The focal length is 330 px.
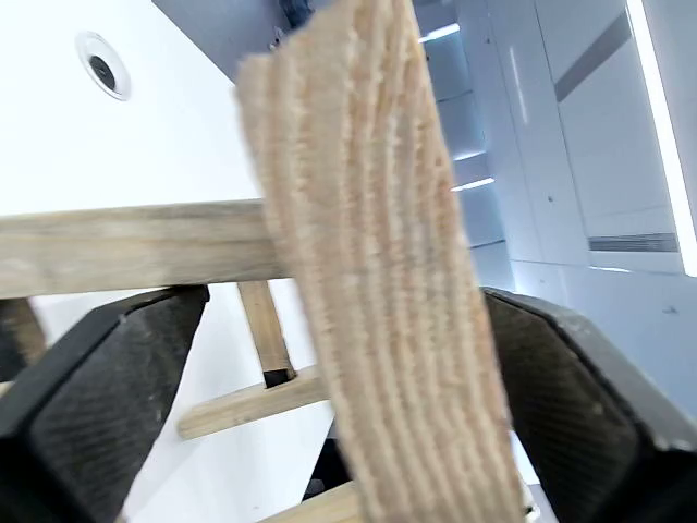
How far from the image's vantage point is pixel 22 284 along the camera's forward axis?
8.9 cm

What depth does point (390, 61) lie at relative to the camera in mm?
62

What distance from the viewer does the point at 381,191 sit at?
0.062 metres

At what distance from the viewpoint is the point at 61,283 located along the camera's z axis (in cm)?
8.2

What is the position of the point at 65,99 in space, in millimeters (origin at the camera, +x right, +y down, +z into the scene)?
(-224, -142, 257)

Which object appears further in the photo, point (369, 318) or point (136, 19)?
point (136, 19)

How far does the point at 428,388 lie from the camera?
2.64 inches

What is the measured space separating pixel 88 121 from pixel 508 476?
36.9 cm

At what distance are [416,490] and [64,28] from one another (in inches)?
16.04

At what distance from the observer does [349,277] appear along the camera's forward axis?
0.063 metres

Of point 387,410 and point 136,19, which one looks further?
point 136,19

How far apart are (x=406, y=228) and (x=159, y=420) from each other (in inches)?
2.76

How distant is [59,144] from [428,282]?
31.0 centimetres

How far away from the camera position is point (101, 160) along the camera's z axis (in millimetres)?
279

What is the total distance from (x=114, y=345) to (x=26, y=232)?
51 millimetres

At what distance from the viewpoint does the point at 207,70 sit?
499 mm

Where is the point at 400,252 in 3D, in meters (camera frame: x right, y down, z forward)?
(0.010, -0.005, 0.062)

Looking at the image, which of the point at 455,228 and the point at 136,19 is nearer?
the point at 455,228

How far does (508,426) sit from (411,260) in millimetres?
40

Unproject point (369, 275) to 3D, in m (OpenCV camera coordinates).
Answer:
(0.004, -0.001, 0.063)

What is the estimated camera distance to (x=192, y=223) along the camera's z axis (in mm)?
81
